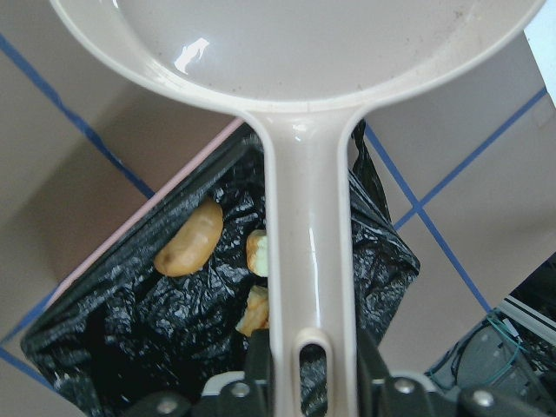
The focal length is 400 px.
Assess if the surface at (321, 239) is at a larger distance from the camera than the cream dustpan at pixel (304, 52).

no

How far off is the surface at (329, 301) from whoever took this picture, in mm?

Its depth is about 146 millimetres.

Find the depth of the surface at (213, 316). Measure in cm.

Close to 44.1 centimetres.

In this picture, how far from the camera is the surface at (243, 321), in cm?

Around 45.6 centimetres.

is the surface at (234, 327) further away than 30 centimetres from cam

yes

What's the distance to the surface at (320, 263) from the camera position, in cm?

Its depth is about 14.9 centimetres.

